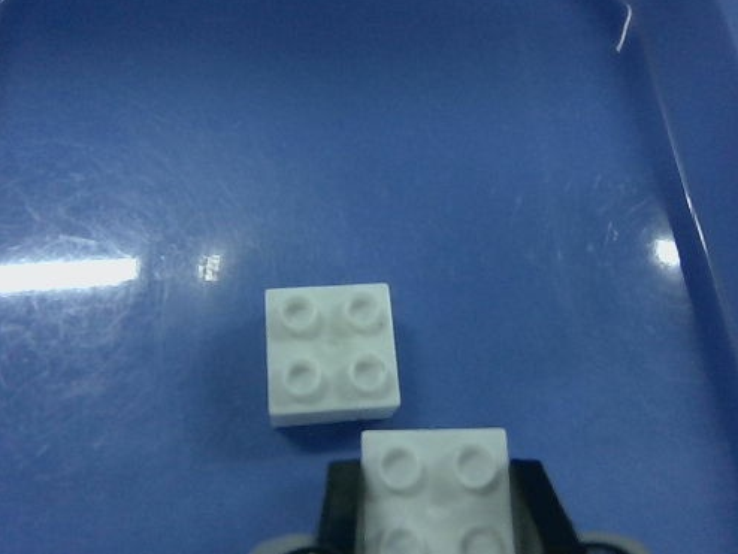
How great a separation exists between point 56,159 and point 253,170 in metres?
0.058

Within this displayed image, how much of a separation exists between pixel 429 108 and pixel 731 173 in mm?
96

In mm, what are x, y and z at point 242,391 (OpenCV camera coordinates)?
(-34, 31, 189)

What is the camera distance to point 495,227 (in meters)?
0.215

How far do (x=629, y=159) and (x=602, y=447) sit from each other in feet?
0.315

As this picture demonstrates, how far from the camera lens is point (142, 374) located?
188 millimetres

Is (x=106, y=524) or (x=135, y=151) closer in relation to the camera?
(x=106, y=524)

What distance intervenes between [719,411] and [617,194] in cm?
7.3

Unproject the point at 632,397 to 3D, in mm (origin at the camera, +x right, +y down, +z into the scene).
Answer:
(76, 35, 200)

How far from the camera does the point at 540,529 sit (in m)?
0.129

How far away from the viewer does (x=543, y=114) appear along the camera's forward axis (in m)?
0.232

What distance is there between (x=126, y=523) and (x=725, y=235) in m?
0.189

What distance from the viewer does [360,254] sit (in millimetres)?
207

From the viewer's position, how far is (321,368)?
6.75 inches

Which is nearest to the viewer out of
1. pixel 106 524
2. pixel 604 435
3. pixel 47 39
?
pixel 106 524

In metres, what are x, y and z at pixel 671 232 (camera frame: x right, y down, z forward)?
(0.097, -0.014, 0.220)

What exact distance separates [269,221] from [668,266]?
0.408ft

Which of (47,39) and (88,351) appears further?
(47,39)

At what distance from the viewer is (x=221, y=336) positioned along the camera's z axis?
194mm

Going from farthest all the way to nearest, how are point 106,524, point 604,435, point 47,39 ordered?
point 47,39, point 604,435, point 106,524

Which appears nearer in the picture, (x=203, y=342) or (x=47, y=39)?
(x=203, y=342)

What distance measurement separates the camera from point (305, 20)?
0.772 feet

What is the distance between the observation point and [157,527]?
175 mm
